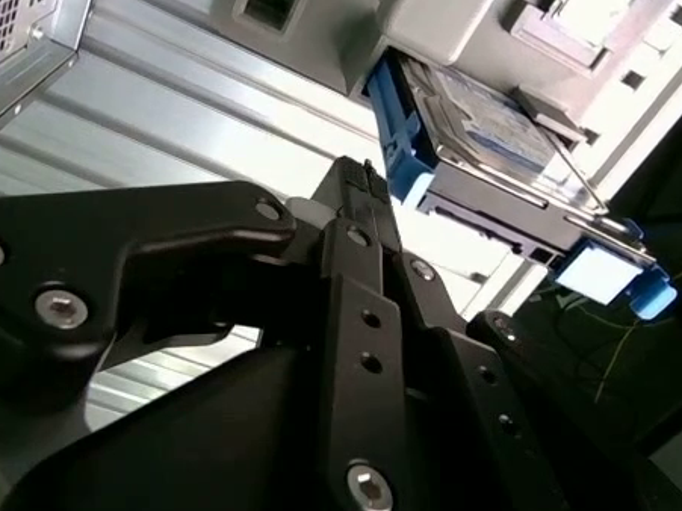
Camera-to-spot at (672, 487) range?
about 97 millimeters

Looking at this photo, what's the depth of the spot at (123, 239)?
about 86 millimeters

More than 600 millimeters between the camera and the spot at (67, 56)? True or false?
false

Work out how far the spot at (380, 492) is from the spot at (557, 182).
about 203 millimeters

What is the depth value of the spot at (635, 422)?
about 1737 millimeters

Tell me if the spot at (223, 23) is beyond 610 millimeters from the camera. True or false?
false

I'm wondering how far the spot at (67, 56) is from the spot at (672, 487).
about 320 millimeters

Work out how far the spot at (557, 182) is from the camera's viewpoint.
about 243 millimeters

